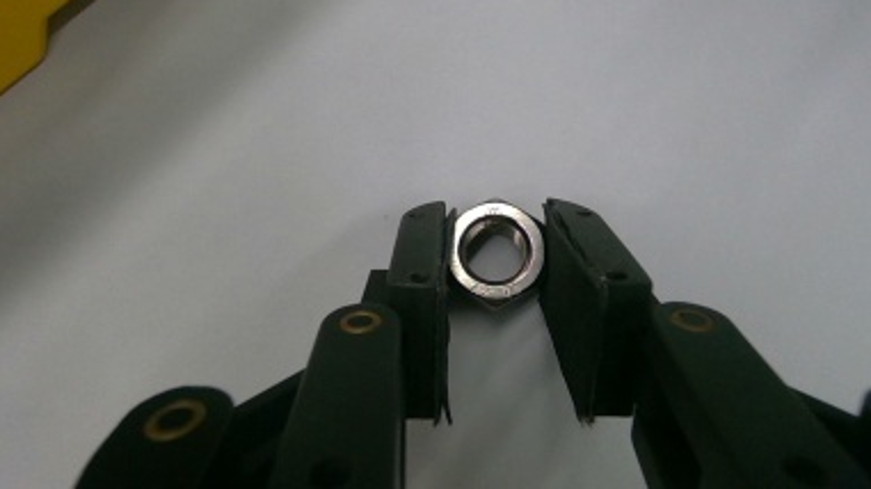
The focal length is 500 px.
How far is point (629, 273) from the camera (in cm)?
7.0
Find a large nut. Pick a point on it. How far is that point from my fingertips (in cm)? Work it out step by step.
Where the fingertips would meet: at (489, 243), depth ≈ 11.2 cm
Large nut: at (492, 220), depth ≈ 9.7 cm
Forward = object depth - fingertip depth = 9.7 - 11.2 = -1.5 cm
Right of the fingertips ≈ -0.1 cm
Down from the fingertips ≈ -0.5 cm
Straight-line distance = √(forward² + right² + down²) = √((-1.5)² + (-0.1)² + (-0.5)²) = 1.6 cm
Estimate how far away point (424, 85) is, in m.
0.126
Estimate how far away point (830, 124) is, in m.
0.119
